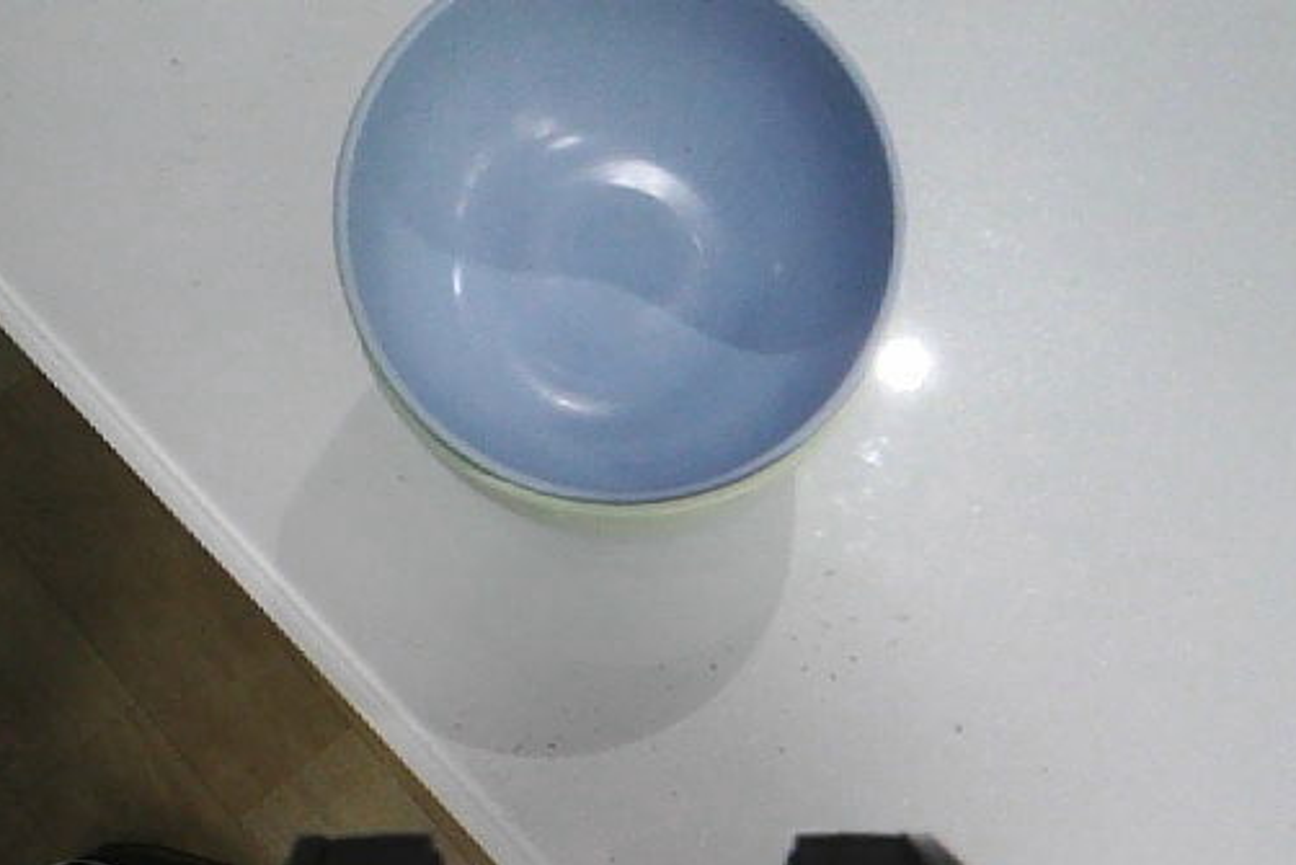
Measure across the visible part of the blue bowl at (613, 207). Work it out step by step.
Actual size ≈ 13.3 cm
Edges: (339, 251), (891, 251)
Size in pixels = 891 - 339 = 552 px
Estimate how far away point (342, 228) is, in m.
0.30
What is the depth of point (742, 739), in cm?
33.7
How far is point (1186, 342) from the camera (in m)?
0.38
